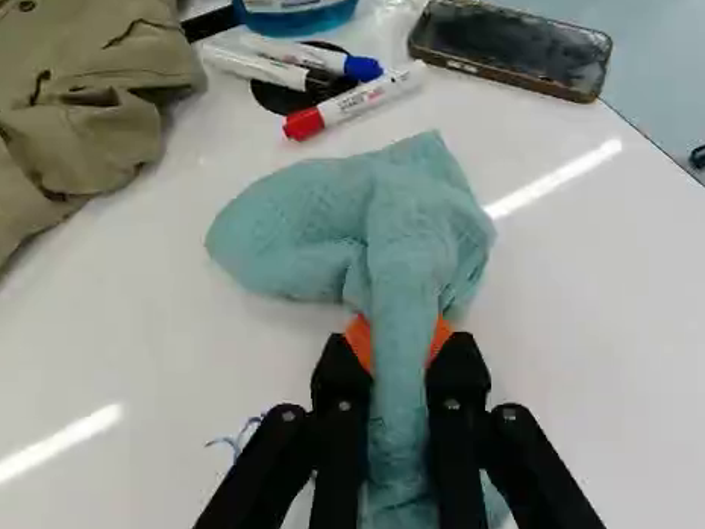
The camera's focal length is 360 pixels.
what is distance of the spot at <162, 144> to the camera
11.4in.
Who is nearer to the camera, the spot at <651, 94> or the spot at <493, 340>?
The spot at <493, 340>.
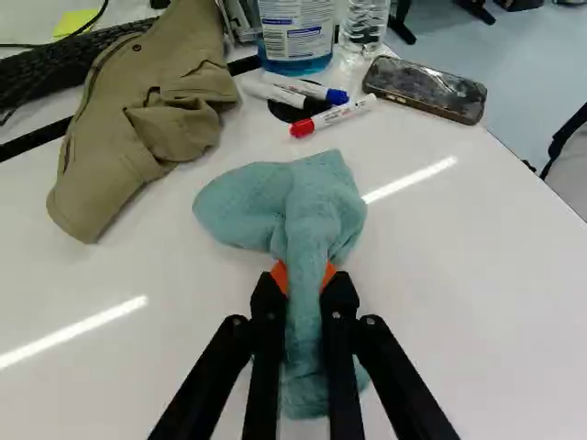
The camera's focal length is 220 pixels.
what is distance of the spot at <547, 258> to the camera
8.3in.
Who is nearer to the camera, the spot at <61, 250> or the spot at <433, 427>?
The spot at <433, 427>.
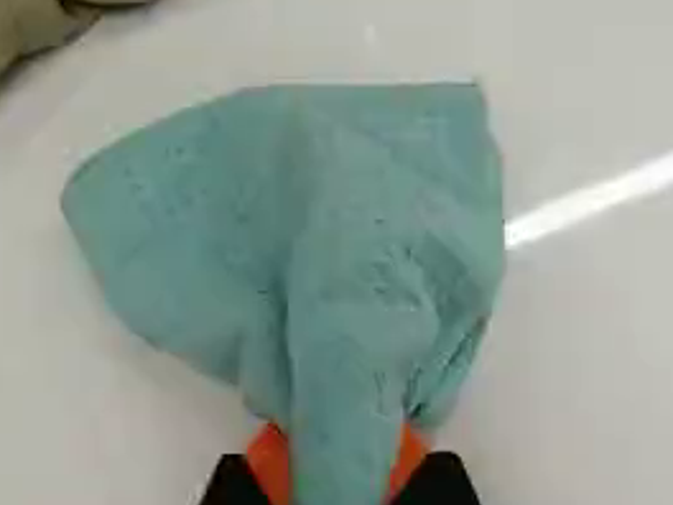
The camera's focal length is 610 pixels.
what is distance of the spot at <526, 225> to the camera
9.6in.
Who is nearer to the camera, the spot at <146, 468> or the spot at <636, 100>?
The spot at <146, 468>.
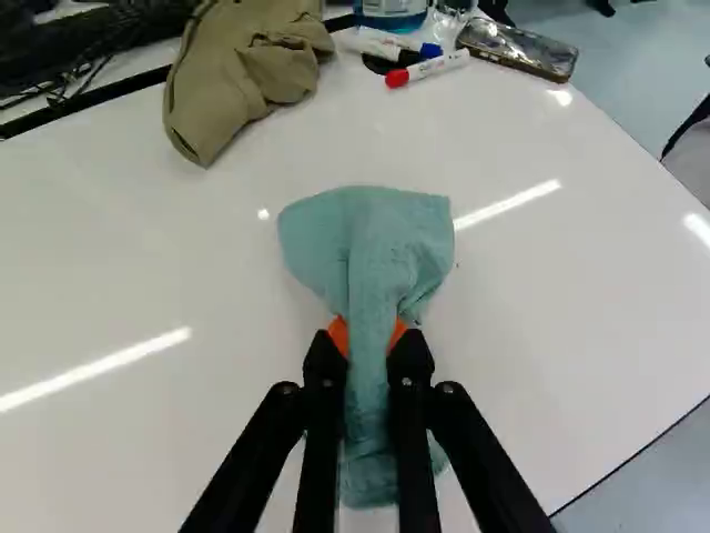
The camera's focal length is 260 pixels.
what is distance of the spot at <496, 215> to the camera
10.6in.
Who is nearer to the camera, the spot at <260, 247> or the spot at <404, 343>?
The spot at <404, 343>.
